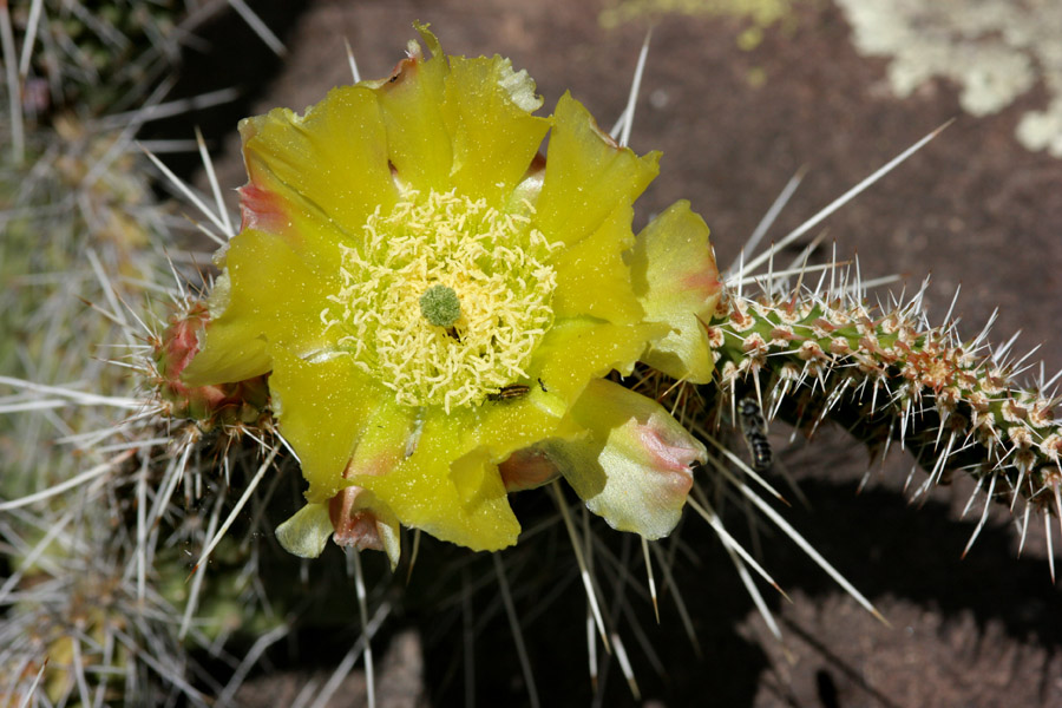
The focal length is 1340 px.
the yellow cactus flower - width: 2.5 inches
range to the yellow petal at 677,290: 6.1 inches
